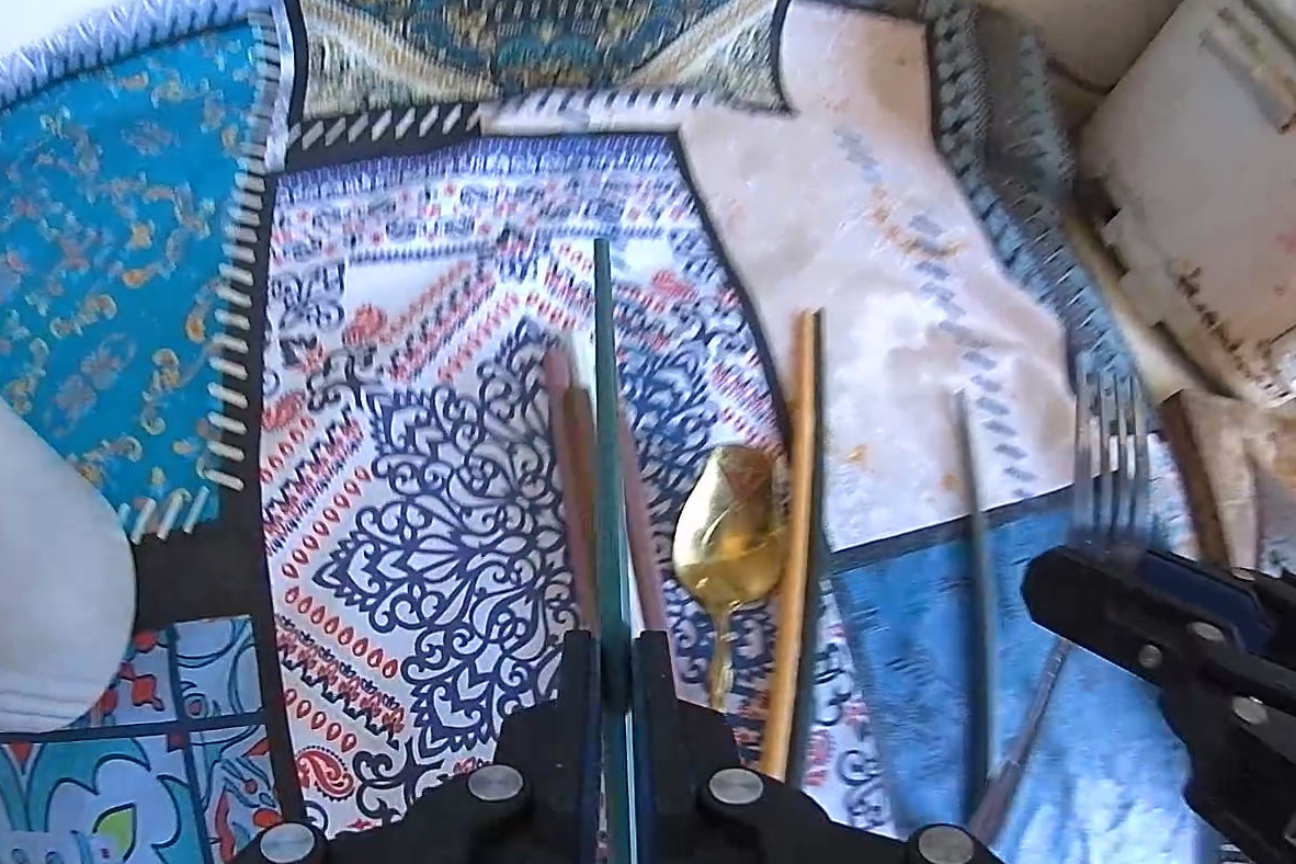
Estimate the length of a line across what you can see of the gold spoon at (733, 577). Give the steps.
Physical size ~ 3.2 cm
Edge pixels: (672, 552), (769, 593)
Size in the image = sqrt((769 - 672)**2 + (593 - 552)**2) = 105 px
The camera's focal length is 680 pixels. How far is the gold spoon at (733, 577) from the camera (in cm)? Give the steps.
Distance = focal length * physical size / size in the image = 680 * 3.2 / 105 = 20.7 cm
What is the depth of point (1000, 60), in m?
0.289
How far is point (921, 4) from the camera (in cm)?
28.4
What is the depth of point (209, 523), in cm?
17.5
